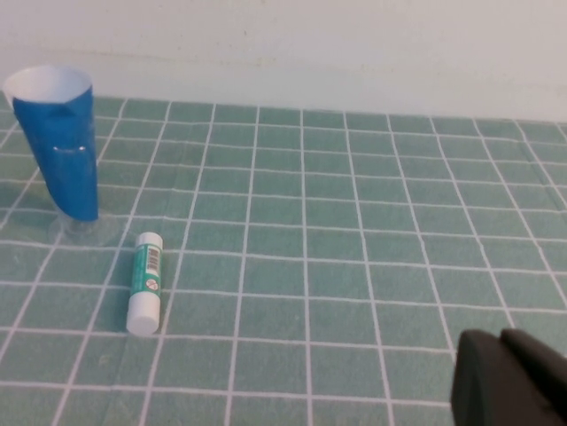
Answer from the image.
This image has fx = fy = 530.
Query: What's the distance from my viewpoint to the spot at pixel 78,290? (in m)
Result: 0.401 m
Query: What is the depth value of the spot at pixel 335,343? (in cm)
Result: 38.3 cm
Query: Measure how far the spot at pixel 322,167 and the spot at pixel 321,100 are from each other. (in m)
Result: 0.125 m
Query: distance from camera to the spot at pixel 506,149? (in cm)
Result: 60.4 cm
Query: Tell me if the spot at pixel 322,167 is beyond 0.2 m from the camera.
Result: yes
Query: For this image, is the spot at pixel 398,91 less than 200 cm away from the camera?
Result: yes
